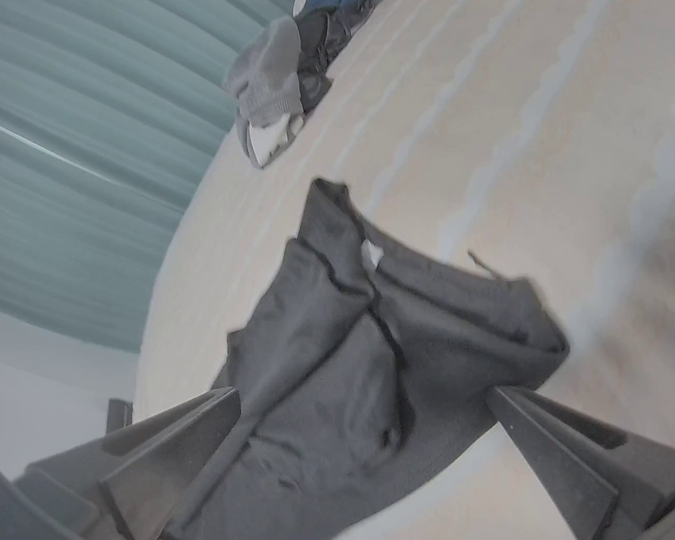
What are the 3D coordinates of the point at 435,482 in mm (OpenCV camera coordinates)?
(42, 96, 99)

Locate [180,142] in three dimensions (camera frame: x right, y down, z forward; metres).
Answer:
(-0.916, -0.719, 1.343)

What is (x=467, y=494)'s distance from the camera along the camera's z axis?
3.45 inches

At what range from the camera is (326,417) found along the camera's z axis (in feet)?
0.48

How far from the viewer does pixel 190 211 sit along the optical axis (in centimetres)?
113.6

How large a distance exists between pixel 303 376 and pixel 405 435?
7.7 centimetres

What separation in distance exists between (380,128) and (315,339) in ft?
0.59

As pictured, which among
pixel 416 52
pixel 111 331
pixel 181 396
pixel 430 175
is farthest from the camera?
pixel 111 331

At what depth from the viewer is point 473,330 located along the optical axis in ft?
0.33

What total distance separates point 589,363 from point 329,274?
0.440 ft

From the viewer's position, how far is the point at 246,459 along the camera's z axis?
0.19 m

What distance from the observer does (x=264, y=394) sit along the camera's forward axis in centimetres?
18.2

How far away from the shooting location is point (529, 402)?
0.218 ft

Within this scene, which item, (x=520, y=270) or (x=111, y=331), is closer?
(x=520, y=270)

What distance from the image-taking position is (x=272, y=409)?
0.18 metres

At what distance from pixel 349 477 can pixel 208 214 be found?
0.71 meters

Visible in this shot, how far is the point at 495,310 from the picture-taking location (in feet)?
0.33

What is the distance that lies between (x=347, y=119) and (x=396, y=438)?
282mm

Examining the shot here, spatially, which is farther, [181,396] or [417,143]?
[181,396]

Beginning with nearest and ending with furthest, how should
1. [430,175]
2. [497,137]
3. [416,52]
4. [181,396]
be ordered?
1. [497,137]
2. [430,175]
3. [416,52]
4. [181,396]

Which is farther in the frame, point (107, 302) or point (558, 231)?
point (107, 302)

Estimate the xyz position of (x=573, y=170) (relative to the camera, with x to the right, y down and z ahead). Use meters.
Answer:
(0.105, -0.044, 0.091)

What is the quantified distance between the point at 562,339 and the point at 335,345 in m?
0.11
